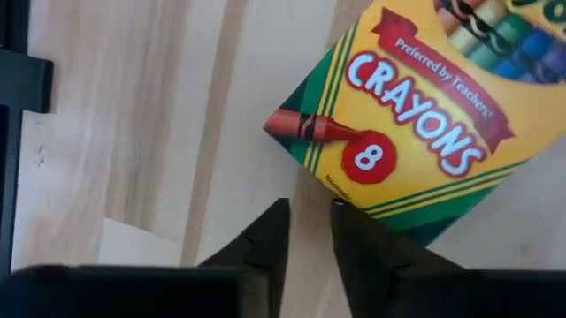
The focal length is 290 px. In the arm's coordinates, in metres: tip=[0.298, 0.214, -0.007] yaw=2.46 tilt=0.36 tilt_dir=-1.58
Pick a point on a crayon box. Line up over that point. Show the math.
Crayon box: pixel (424, 115)
Going straight down, the gripper lands at: (312, 205)
Gap right in the picture: about 0.035 m
Gap up in the picture: about 0.033 m
Picture right, in the arm's axes = (cos(yaw), sin(yaw)) = (cos(2.46), sin(2.46)) = (-0.777, 0.630)
Picture up, in the arm's axes = (-sin(yaw), cos(yaw)) = (-0.630, -0.777)
Move = gap right * picture right + gap up * picture up = 0.035 * (-0.777, 0.630) + 0.033 * (-0.630, -0.777) = (-0.048, -0.004) m
Target = tip + move = (0.298, 0.214) + (-0.048, -0.004) = (0.250, 0.210) m
Distance to move = sqrt((-0.048)^2 + (-0.004)^2) = 0.048 m
Already lined up (within 0.02 m)? 0.048 >= 0.02, so no
